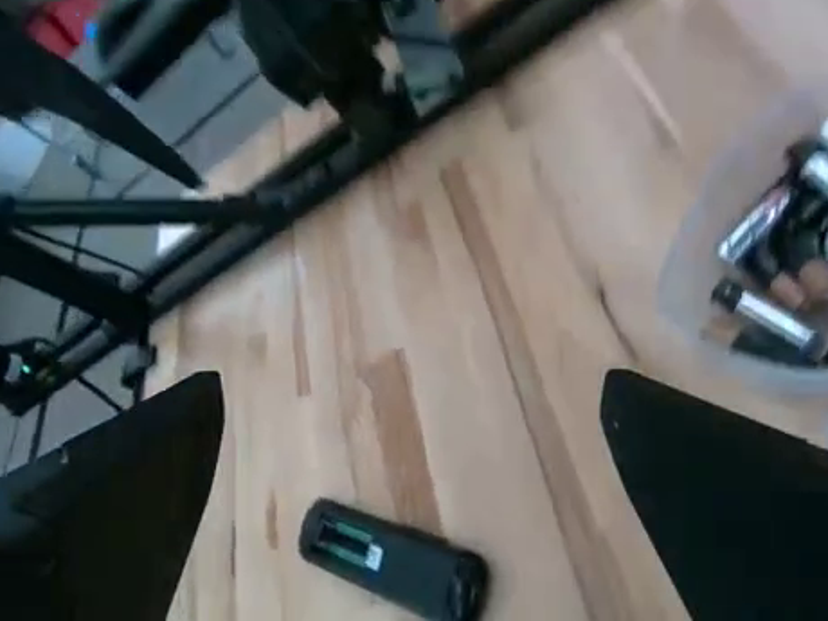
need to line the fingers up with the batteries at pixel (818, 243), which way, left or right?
right

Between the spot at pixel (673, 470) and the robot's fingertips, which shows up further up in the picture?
the robot's fingertips

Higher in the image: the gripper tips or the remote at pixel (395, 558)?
the gripper tips

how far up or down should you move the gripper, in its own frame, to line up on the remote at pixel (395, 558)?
20.7 cm down

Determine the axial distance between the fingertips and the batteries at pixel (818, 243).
~17.6 cm

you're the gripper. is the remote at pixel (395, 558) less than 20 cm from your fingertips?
no

